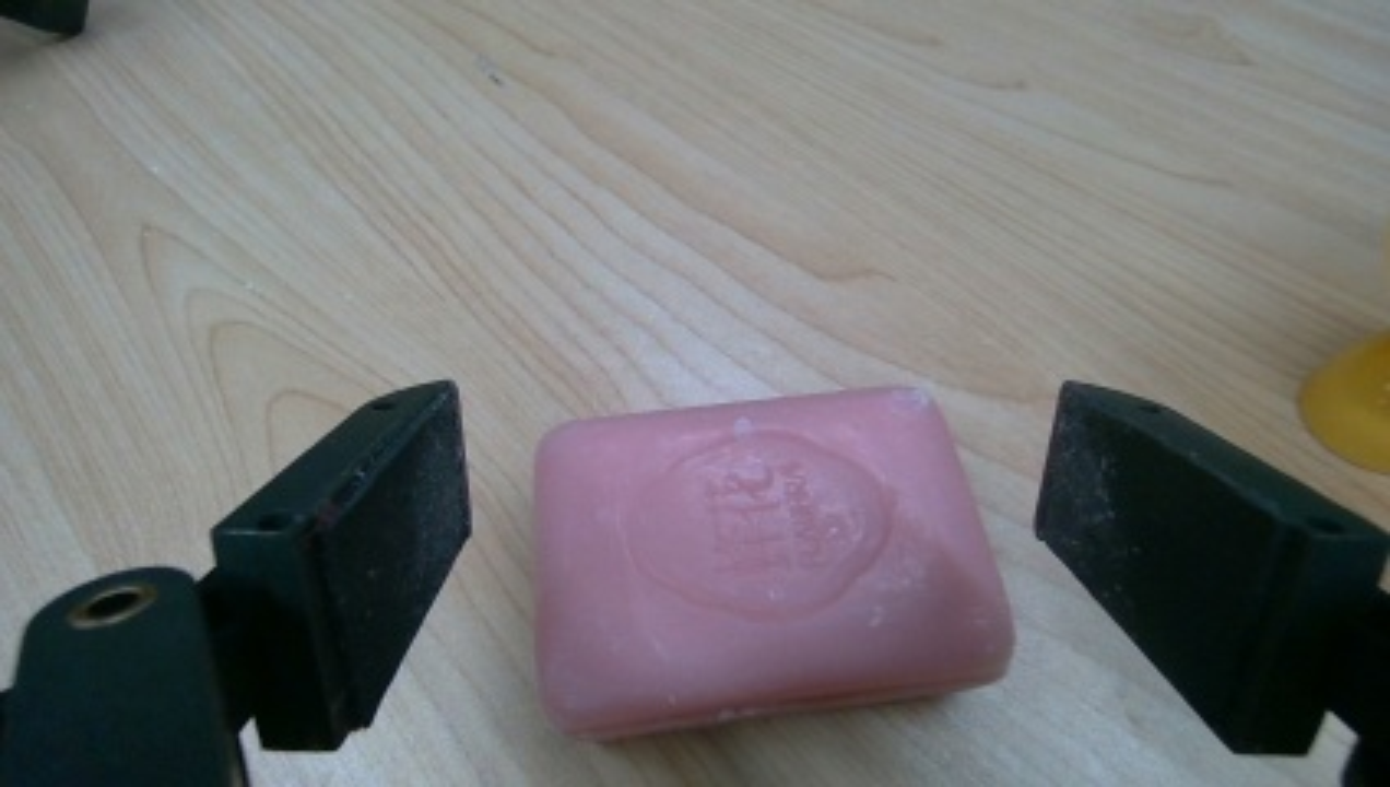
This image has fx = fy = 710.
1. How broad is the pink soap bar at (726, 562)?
5.0 cm
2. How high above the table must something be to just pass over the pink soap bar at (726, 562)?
2.8 cm
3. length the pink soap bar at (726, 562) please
7.2 cm
